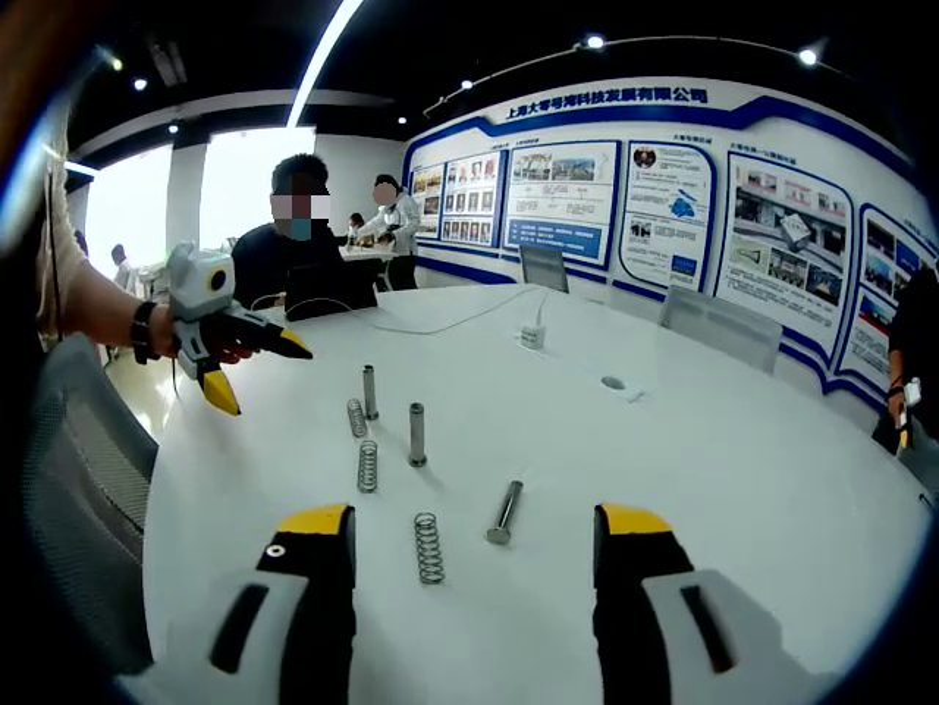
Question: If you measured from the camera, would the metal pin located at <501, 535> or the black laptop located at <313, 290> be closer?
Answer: The metal pin

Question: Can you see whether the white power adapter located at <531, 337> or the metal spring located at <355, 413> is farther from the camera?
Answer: The white power adapter

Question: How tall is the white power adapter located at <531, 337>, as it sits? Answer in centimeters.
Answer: 4 cm

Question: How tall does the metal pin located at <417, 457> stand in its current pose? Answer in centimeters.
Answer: 5 cm

